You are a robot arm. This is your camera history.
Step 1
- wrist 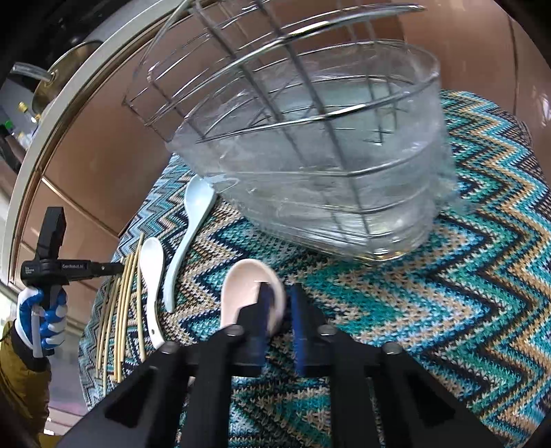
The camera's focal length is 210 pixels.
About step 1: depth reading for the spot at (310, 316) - 87 mm
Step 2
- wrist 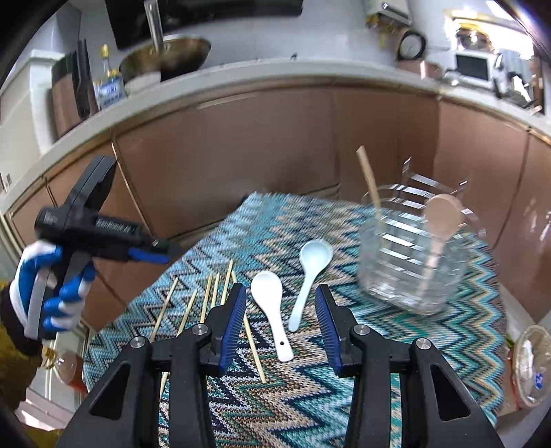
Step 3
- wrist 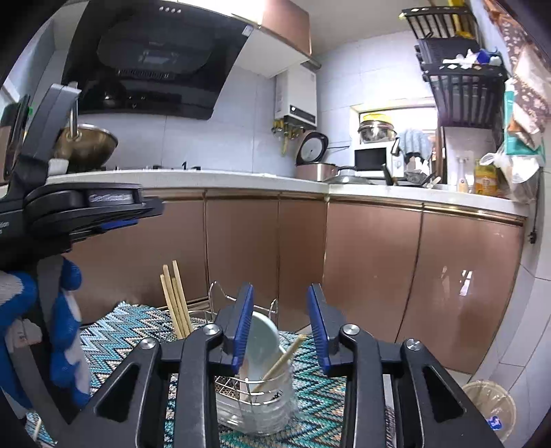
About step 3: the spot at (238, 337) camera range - 83 mm
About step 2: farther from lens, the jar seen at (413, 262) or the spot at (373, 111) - The spot at (373, 111)
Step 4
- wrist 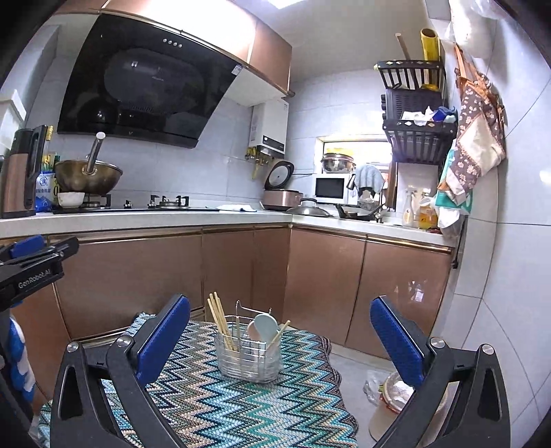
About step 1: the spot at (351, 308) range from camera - 109 mm
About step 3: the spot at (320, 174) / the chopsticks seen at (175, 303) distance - 1280 mm
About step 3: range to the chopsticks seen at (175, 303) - 216 mm
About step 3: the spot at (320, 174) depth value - 1341 mm
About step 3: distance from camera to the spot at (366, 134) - 1302 mm
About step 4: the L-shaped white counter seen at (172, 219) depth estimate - 646 mm
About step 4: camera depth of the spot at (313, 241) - 1169 mm
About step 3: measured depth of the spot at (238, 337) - 82 mm
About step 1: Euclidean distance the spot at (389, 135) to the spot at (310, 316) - 76 mm
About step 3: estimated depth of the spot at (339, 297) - 986 mm
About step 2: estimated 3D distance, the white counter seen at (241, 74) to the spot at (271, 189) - 316 mm
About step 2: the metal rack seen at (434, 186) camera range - 823 mm
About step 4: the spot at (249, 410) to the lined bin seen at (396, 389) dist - 597 mm
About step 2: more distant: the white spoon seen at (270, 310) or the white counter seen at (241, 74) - The white counter
